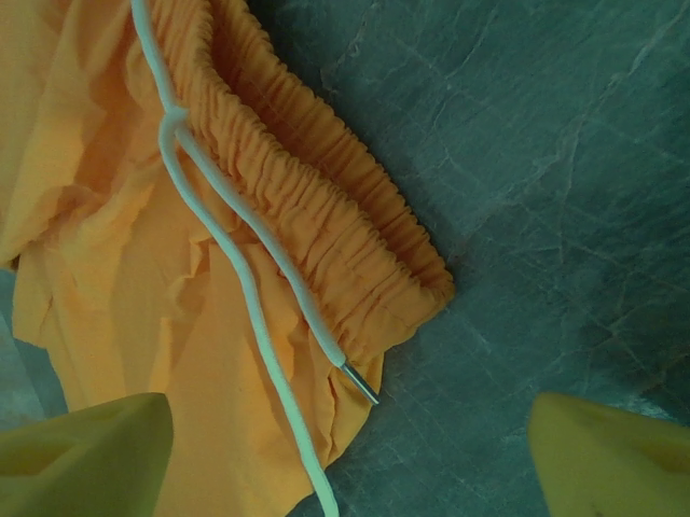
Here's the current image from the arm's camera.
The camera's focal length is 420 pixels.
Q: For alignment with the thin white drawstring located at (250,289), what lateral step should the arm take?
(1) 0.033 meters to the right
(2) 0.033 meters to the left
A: 2
